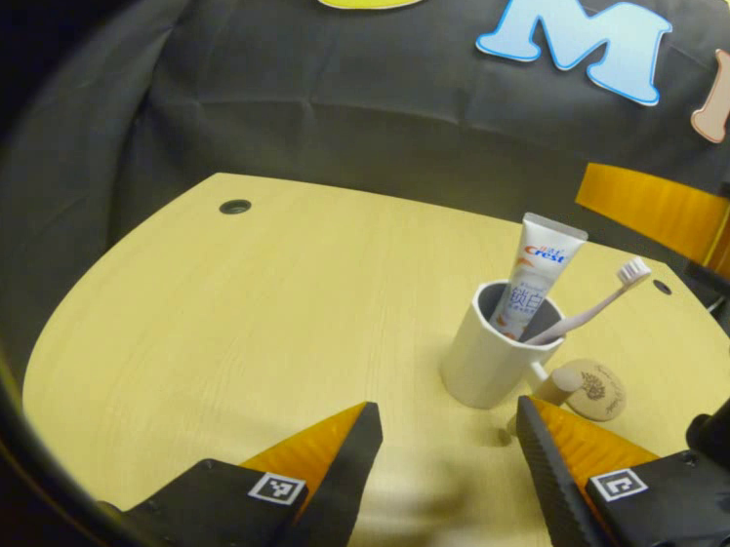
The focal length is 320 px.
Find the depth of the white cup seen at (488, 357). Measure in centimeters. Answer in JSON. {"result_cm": 20}
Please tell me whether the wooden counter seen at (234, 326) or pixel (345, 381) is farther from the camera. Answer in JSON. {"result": "wooden counter seen at (234, 326)"}
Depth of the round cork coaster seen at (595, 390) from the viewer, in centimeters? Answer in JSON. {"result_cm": 25}
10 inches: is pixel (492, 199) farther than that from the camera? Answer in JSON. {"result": true}
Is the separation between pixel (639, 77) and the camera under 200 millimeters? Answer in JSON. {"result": false}
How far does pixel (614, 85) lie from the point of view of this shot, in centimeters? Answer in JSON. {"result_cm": 34}
